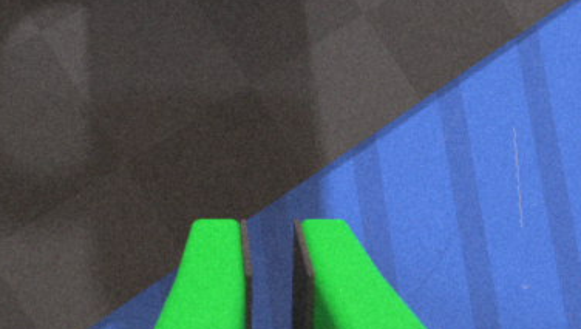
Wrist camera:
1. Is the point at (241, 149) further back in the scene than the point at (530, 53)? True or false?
false
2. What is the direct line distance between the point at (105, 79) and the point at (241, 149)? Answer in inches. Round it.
approximately 2 inches
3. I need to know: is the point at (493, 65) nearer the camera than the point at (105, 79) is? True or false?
false
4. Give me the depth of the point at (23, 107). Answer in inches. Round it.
approximately 10 inches
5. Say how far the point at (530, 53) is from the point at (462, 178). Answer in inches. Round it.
approximately 2 inches
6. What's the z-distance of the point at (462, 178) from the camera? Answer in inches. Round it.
approximately 11 inches
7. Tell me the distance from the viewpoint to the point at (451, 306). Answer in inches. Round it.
approximately 11 inches
